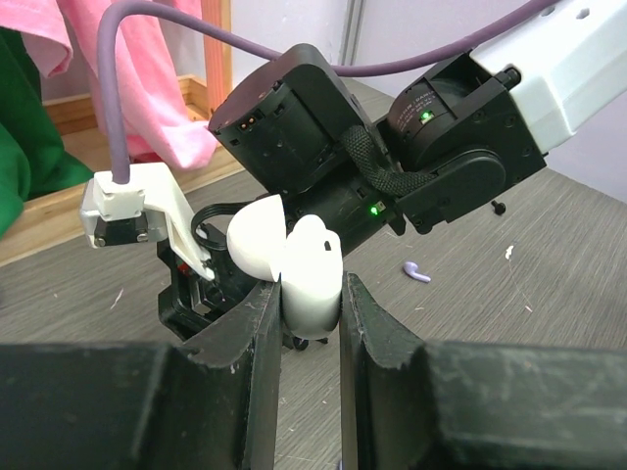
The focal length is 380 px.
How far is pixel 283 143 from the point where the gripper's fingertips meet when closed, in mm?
74

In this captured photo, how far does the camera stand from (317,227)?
0.145 meters

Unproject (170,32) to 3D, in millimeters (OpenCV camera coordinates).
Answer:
(-228, -326, 607)

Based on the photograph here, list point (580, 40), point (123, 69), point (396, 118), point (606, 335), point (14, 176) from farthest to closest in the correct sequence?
point (606, 335) > point (14, 176) > point (123, 69) > point (396, 118) > point (580, 40)

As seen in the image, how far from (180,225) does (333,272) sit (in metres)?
0.118

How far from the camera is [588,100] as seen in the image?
18.4cm

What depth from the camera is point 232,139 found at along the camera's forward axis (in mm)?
185

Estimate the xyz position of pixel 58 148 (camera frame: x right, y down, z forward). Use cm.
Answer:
(-30.0, -10.4, 44.5)

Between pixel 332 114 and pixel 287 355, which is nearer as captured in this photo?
pixel 332 114

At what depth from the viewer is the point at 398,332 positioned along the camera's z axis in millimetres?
87

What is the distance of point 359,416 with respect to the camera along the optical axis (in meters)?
0.077

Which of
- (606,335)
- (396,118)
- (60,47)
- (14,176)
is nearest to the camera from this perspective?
(396,118)

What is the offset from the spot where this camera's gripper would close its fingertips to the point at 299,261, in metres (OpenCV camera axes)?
(-0.003, -0.009, -0.025)

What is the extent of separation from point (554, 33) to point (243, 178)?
1.346 feet

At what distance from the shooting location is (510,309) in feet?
1.335

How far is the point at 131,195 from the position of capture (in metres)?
0.186

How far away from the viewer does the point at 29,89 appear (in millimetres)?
394

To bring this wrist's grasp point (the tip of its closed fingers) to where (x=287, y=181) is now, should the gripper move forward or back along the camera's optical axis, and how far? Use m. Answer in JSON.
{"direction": "forward", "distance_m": 0.052}

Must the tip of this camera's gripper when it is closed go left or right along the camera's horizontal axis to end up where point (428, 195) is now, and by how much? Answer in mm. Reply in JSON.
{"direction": "right", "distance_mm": 60}

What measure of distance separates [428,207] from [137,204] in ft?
0.479

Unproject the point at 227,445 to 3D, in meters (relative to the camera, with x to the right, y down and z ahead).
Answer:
(-0.014, 0.034, 0.063)

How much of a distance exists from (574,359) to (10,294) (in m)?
0.439

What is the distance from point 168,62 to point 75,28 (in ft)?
0.753

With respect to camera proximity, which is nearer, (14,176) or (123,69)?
(123,69)

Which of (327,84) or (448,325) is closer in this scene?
(327,84)

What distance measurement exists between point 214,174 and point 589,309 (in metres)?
0.475

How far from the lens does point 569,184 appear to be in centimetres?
63.0
